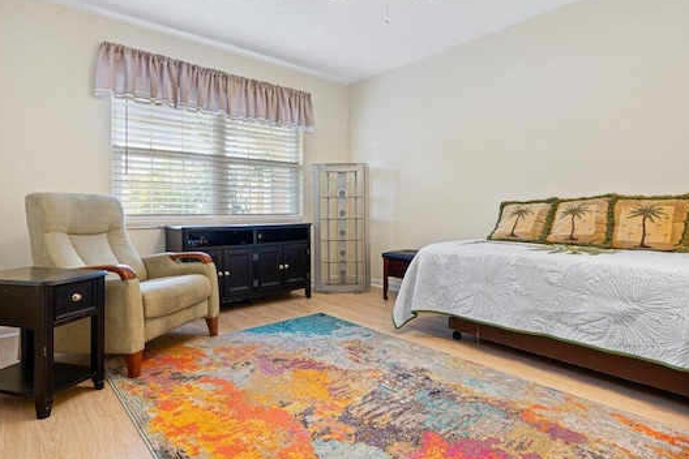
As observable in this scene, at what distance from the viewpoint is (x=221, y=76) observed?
3997 millimetres

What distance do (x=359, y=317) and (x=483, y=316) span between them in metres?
1.16

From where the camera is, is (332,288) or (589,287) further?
(332,288)

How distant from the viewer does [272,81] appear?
4442mm

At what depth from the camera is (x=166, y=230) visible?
3.72 meters

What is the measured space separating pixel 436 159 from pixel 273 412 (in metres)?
3.11

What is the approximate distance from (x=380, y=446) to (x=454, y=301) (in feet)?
4.52

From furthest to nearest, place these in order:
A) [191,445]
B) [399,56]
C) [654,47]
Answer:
[399,56]
[654,47]
[191,445]

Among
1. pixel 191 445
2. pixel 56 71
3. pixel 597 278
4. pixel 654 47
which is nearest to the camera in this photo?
pixel 191 445

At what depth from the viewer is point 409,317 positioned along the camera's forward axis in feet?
9.83

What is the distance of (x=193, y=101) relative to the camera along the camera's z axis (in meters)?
3.84

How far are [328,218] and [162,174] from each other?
5.89ft

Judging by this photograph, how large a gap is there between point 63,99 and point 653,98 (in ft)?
14.4

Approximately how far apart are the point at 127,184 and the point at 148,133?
1.62 ft

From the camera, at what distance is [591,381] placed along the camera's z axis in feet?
7.07

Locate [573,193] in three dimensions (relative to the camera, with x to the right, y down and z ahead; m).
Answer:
(1.84, -0.29, 3.18)

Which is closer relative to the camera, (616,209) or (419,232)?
(616,209)

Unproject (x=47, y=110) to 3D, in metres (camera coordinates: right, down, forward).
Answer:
(-2.28, -0.92, 3.19)

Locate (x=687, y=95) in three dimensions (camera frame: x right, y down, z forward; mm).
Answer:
(2281, -890, 2596)

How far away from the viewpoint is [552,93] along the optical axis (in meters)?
3.28

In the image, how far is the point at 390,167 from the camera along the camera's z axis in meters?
4.72

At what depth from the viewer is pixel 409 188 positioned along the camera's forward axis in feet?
14.8

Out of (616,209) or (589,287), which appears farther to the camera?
(616,209)
